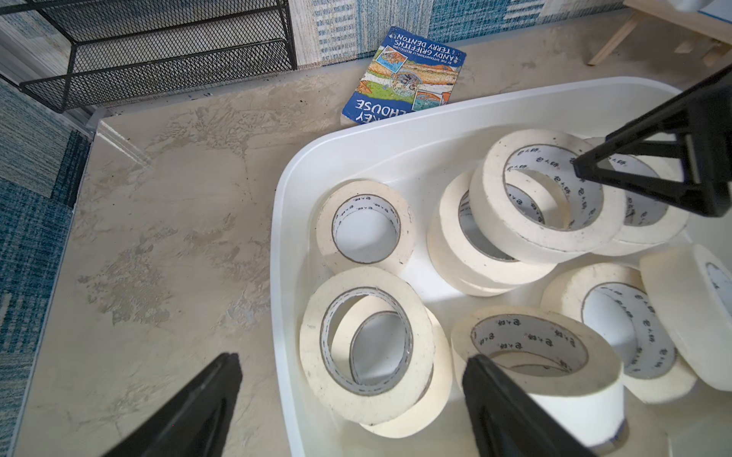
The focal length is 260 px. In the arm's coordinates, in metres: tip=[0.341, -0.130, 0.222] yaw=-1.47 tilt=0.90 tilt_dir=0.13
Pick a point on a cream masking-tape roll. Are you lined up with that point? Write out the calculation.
Cream masking-tape roll: at (370, 405)
Going straight down, the gripper lands at: (367, 355)
Offset right in the image ≈ 0.003 m
Offset up in the image ≈ -0.031 m
Image right, in the arm's axes = (cos(yaw), sin(yaw)) = (cos(-1.47), sin(-1.47)) = (0.101, -0.995)
Image up, in the arm's axes = (-sin(yaw), cos(yaw)) = (0.995, 0.101)
Move = offset right × image right + offset up × image up = 0.003 × (0.101, -0.995) + (-0.031) × (0.995, 0.101) = (-0.031, -0.006) m
Target = tip + move = (0.341, -0.130) + (-0.031, -0.006) = (0.310, -0.136) m
Length of the move = √((-0.031)² + (-0.006)²) = 0.032 m
Lined up (within 0.02 m)? 0.032 ≥ 0.02, so no
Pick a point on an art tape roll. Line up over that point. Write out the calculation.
Art tape roll: at (634, 327)
Going straight down, the gripper lands at: (367, 355)
Offset right in the image ≈ 0.283 m
Offset up in the image ≈ 0.023 m
Image right, in the arm's axes = (cos(yaw), sin(yaw)) = (cos(-1.47), sin(-1.47)) = (0.101, -0.995)
Image up, in the arm's axes = (-sin(yaw), cos(yaw)) = (0.995, 0.101)
Move = offset right × image right + offset up × image up = 0.283 × (0.101, -0.995) + 0.023 × (0.995, 0.101) = (0.051, -0.279) m
Target = tip + move = (0.341, -0.130) + (0.051, -0.279) = (0.392, -0.409) m
Length of the move = √(0.051² + (-0.279)²) = 0.284 m
Lined up before moving (within 0.02 m)? 0.284 ≥ 0.02, so no
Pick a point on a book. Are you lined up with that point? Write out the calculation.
Book: at (408, 81)
Going straight down, the gripper lands at: (367, 355)
Offset right in the image ≈ 0.069 m
Offset up in the image ≈ 0.344 m
Image right, in the arm's axes = (cos(yaw), sin(yaw)) = (cos(-1.47), sin(-1.47)) = (0.101, -0.995)
Image up, in the arm's axes = (-sin(yaw), cos(yaw)) = (0.995, 0.101)
Move = offset right × image right + offset up × image up = 0.069 × (0.101, -0.995) + 0.344 × (0.995, 0.101) = (0.349, -0.034) m
Target = tip + move = (0.341, -0.130) + (0.349, -0.034) = (0.690, -0.164) m
Length of the move = √(0.349² + (-0.034)²) = 0.351 m
Lined up (within 0.02 m)? 0.351 ≥ 0.02, so no
